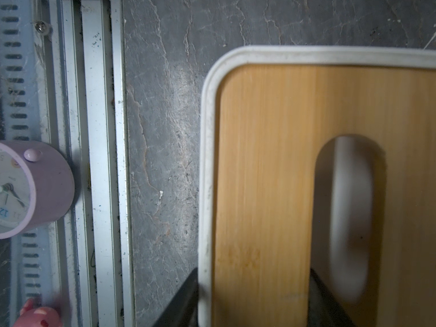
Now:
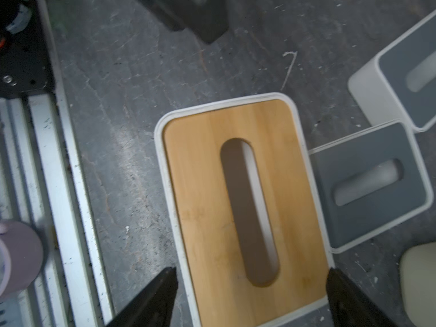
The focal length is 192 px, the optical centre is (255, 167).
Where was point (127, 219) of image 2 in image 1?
[163, 183]
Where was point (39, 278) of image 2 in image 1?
[68, 215]
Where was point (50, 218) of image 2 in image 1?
[87, 155]
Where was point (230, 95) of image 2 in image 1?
hidden
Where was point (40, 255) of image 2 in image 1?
[71, 192]
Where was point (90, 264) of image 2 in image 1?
[118, 217]
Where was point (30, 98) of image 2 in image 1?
[83, 1]
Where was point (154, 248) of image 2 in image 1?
[185, 226]
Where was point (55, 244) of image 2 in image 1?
[88, 183]
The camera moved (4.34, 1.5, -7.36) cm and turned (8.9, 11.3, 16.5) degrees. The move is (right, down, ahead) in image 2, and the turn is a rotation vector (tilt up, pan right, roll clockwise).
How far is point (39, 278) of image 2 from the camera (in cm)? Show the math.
Same point in image 1: (68, 215)
Lens distortion: small, but non-square pixels can throw off triangulation
Depth ~ 22.9 cm
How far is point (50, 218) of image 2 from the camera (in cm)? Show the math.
Same point in image 1: (87, 155)
Lens distortion: small
With the camera's turn undone = (87, 155) rotated by (-8.9, -11.3, -16.5) degrees = (9, 253)
Shift in x = 9 - 50 = -41 px
Pixels from centre = 9 - 255 = -246 px
Depth = (focal length * move right - pixels from centre * move ahead) / shift = (192 * 4.34 - (-246) * (-7.36)) / (-41) = (833.28 - 1810.56) / (-41) = -977.28 / (-41) = 23.8 cm
